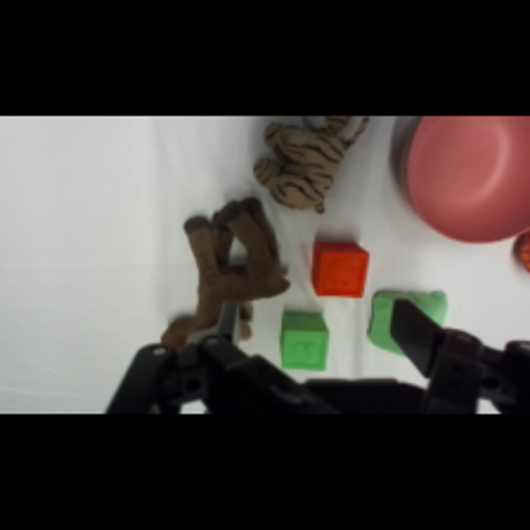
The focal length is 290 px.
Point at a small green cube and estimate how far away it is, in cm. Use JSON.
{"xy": [304, 339], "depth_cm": 36.4}
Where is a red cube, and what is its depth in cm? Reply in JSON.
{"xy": [339, 268], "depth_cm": 33.5}
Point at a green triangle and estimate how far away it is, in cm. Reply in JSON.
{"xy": [382, 320], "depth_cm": 38.4}
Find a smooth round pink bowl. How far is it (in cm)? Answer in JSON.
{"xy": [472, 176], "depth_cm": 34.7}
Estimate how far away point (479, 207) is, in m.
0.350
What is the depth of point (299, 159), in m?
0.289
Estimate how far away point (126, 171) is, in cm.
35.2
